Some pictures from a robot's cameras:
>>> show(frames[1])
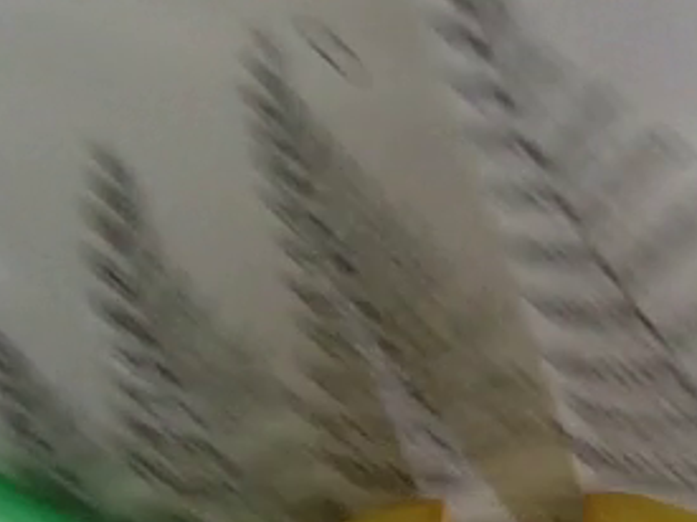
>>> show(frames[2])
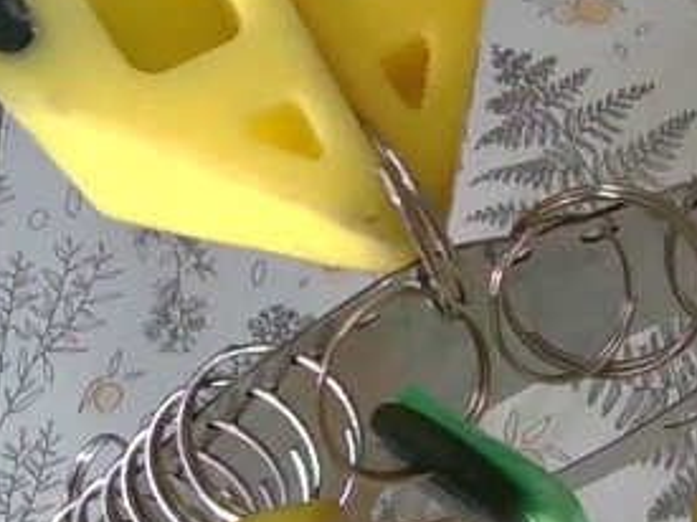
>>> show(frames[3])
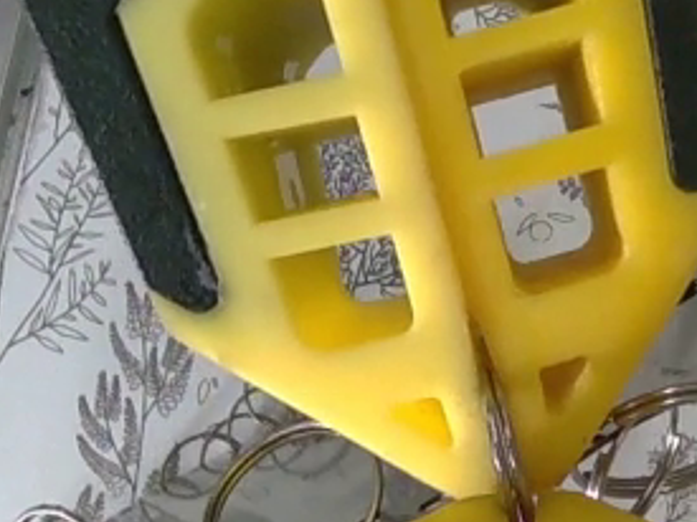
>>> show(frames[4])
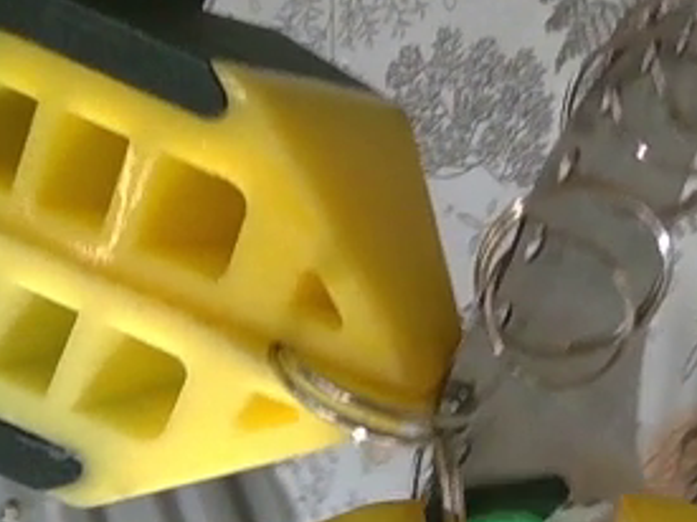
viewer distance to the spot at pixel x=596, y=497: 0.112 m
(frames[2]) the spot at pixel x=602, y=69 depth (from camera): 0.310 m
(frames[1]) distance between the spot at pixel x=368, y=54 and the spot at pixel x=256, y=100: 0.011 m
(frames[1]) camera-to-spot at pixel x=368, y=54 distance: 0.085 m
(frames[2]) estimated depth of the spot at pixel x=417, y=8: 0.089 m
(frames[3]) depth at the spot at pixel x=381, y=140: 0.079 m
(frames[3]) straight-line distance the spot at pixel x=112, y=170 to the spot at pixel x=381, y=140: 0.022 m
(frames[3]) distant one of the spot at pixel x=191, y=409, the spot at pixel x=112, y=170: The spot at pixel x=191, y=409
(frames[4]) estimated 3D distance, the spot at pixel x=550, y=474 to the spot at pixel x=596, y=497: 0.007 m
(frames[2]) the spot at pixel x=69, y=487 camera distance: 0.273 m
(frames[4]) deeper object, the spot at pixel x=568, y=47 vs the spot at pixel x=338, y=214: The spot at pixel x=568, y=47
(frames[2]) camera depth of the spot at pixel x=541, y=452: 0.262 m
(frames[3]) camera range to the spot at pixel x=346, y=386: 0.089 m
